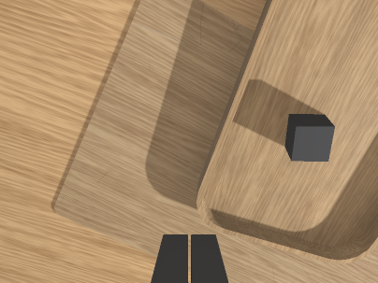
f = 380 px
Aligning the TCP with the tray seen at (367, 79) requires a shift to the right.
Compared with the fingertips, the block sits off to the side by 11 centimetres right.
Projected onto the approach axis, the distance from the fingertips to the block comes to 26 centimetres.
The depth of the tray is 35 centimetres.
